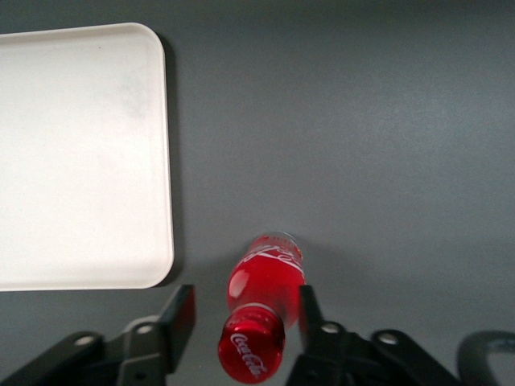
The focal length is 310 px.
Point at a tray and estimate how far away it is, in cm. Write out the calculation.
Pixel: (86, 208)
Opposite edges: (82, 27), (87, 288)
Size in the image = √((87 − 82)² + (288 − 27)²) = 261 px
Physical size ≈ 27.3 cm
Depth = focal length × physical size ÷ size in the image = 310 × 27.3 ÷ 261 = 32.4 cm
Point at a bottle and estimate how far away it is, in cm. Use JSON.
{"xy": [265, 281], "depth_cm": 17.3}
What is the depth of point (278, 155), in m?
0.308
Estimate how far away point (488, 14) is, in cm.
29.1
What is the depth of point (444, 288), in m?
0.297
